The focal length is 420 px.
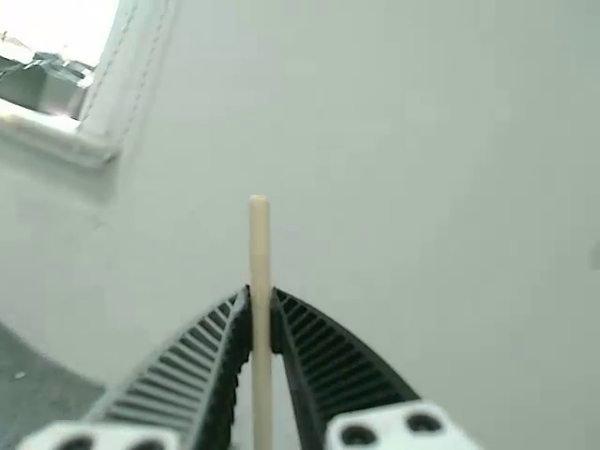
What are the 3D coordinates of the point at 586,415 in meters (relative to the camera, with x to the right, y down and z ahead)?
(0.307, 0.200, 0.449)

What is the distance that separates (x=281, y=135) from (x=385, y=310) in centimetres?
23.2

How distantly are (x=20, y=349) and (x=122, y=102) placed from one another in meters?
0.306

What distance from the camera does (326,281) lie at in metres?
0.491

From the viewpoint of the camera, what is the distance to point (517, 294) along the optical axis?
448 mm

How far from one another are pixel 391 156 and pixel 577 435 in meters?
0.362

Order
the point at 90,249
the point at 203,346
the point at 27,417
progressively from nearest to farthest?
the point at 203,346 → the point at 27,417 → the point at 90,249

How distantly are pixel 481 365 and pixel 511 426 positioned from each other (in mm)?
76

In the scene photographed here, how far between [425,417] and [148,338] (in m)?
0.529

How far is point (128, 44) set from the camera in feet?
1.648

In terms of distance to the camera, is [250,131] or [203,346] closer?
[203,346]

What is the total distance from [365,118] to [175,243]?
0.889 ft

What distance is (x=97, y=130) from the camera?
1.700 ft

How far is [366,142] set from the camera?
464 millimetres

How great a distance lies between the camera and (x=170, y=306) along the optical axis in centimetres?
53.6

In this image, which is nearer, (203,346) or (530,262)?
(203,346)

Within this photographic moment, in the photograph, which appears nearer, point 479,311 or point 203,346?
point 203,346

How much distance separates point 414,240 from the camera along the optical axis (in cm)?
46.3

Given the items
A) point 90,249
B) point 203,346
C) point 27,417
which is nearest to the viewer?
point 203,346

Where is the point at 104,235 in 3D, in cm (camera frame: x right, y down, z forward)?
(-24.9, 1.0, 54.2)

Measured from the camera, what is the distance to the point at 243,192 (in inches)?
19.62

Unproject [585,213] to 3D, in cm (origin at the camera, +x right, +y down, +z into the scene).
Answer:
(28.5, -1.5, 42.3)

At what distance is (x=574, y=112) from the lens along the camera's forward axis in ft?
1.372
